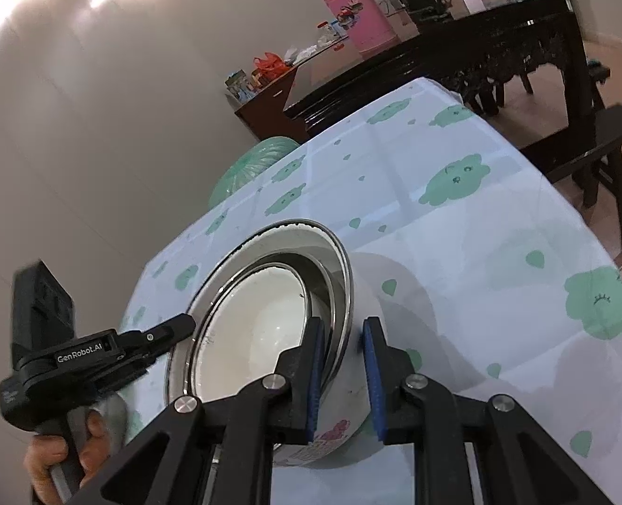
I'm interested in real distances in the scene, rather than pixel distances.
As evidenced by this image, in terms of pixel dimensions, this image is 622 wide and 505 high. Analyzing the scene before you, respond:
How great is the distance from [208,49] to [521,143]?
2729 mm

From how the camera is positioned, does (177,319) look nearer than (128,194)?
Yes

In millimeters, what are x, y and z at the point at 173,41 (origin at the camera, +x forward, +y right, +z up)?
(1858, -1291, 1877)

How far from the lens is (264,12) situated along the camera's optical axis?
1.961 meters

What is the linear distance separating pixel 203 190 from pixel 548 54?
1.704 m

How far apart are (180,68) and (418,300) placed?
250.9cm

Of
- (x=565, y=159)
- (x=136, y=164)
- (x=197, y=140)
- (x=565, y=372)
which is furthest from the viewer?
(x=197, y=140)

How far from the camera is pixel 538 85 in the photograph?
1254 mm

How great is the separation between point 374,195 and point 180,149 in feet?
5.231

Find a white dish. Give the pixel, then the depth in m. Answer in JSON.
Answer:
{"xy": [251, 312], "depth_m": 0.188}

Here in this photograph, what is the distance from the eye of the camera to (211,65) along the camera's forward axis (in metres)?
2.274

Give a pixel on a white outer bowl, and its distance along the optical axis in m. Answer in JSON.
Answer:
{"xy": [360, 305], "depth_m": 0.121}

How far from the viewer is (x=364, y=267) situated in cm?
21.5

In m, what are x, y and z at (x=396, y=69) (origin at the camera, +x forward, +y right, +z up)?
(0.566, 0.194, 0.437)

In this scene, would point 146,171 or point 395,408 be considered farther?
point 146,171

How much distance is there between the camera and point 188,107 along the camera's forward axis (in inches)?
68.24

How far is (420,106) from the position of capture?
0.313m

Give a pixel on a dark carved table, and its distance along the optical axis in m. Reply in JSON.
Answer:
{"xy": [476, 45], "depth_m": 0.492}

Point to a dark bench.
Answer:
[607,139]

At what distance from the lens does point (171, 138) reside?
1.465m

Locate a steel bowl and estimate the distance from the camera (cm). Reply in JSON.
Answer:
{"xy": [330, 256], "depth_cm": 14.8}

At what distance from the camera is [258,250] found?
201 millimetres
